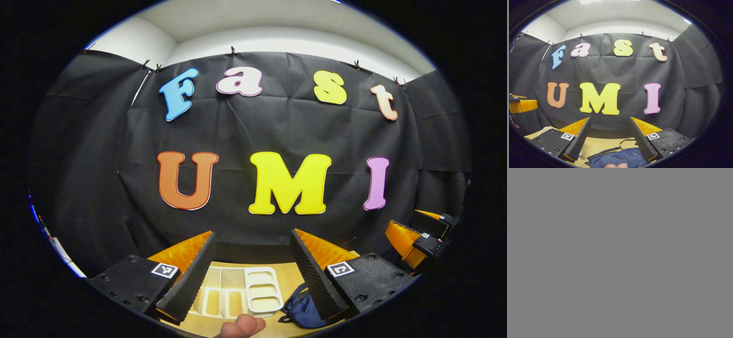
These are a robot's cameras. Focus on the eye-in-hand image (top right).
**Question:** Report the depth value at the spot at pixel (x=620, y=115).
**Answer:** That's 58.5cm.

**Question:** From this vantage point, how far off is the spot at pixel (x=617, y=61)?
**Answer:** Depth: 68.5cm.

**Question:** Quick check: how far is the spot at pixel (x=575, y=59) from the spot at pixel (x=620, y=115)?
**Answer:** I get 75.6cm.

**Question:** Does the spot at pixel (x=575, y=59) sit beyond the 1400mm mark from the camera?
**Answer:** Nope

